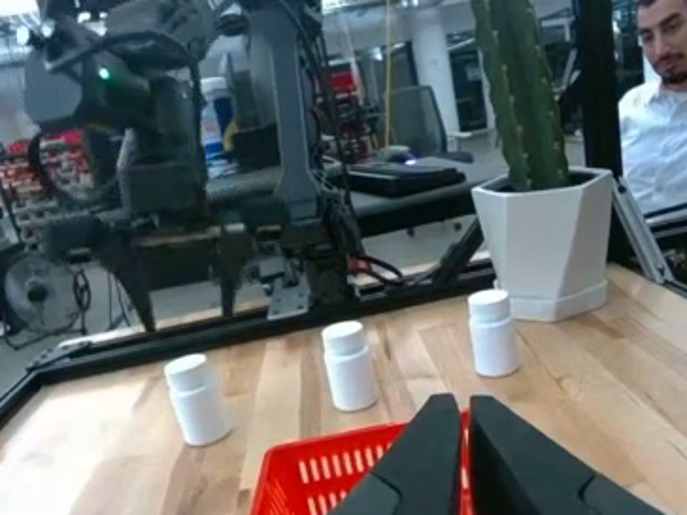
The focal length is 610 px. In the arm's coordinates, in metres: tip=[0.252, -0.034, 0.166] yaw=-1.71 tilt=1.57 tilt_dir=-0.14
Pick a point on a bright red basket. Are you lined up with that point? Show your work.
Bright red basket: pixel (299, 500)
Going straight down, the gripper lands: below the picture
Error right in the picture ≈ -0.096 m
Error up in the picture ≈ 0.188 m
Picture right, in the arm's axes = (cos(yaw), sin(yaw)) = (cos(-1.71), sin(-1.71)) = (-0.139, -0.990)
Picture up, in the arm's axes = (-sin(yaw), cos(yaw)) = (0.990, -0.139)
Move = error right · picture right + error up · picture up = -0.096 · (-0.139, -0.990) + 0.188 · (0.990, -0.139) = (0.199, 0.069) m
Goal = tip + move = (0.252, -0.034) + (0.199, 0.069) = (0.451, 0.035) m
Length of the move = √(0.199² + 0.069²) = 0.211 m
Lined up (within 0.02 m)? 0.211 ≥ 0.02, so no
